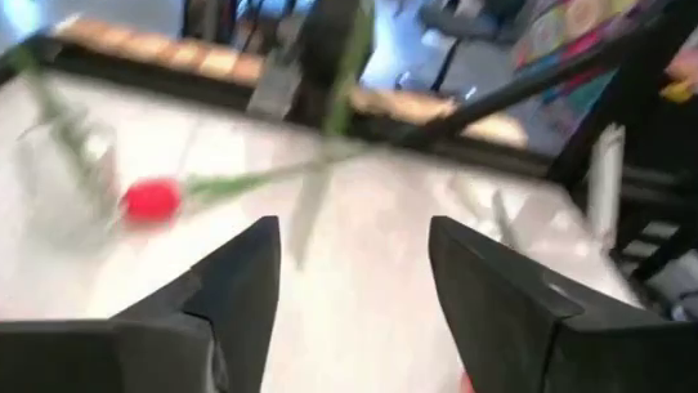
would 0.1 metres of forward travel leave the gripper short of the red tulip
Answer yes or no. yes
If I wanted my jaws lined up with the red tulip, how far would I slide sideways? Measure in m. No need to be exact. left 0.15 metres
